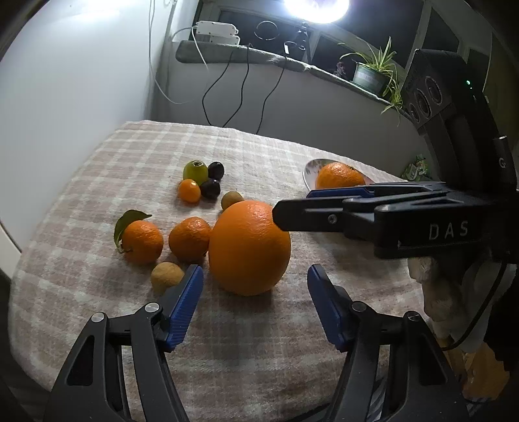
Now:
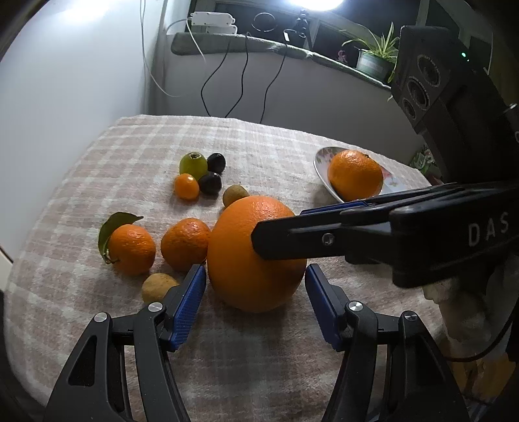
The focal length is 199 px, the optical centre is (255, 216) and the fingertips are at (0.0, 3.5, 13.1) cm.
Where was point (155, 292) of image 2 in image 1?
[164, 276]
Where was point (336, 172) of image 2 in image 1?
[322, 183]
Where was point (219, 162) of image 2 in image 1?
[219, 170]
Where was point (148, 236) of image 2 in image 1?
[157, 231]
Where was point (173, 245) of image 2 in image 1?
[180, 238]
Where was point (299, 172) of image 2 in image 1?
[290, 181]
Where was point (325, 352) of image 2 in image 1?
[306, 336]
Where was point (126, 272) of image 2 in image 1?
[136, 261]
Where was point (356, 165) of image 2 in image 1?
[341, 177]
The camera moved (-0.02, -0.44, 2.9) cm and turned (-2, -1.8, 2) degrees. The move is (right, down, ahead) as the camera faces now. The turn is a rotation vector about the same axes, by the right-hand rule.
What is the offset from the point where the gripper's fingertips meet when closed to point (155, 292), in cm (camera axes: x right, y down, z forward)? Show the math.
Match in image 1: (164, 276)
Lens distortion: too large to triangulate
Depth ≈ 10.2 cm
Right of the camera ≈ -5.9 cm
Down from the camera ≈ 4.6 cm
Offset = (right, down, depth) − fingertips = (-5.9, 4.6, 10.2) − (0.0, 3.5, 13.1) = (-5.9, 1.1, -2.9) cm
If I closed now, would that point be between the fingertips? no
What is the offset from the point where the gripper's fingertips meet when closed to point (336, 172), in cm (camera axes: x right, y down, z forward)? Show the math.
Match in image 1: (322, 183)
Lens distortion: small
Corrected for the turn = (322, 183) rotated by (2, 1.8, -2) degrees = (328, 173)
Parallax in x = 328 − 336 = -8 px, too small to triangulate
Depth ≈ 21.4 cm
Right of the camera ≈ 9.4 cm
Down from the camera ≈ -5.1 cm
Offset = (right, down, depth) − fingertips = (9.4, -5.1, 21.4) − (0.0, 3.5, 13.1) = (9.4, -8.6, 8.3) cm
If I closed now, would that point be between the fingertips? no
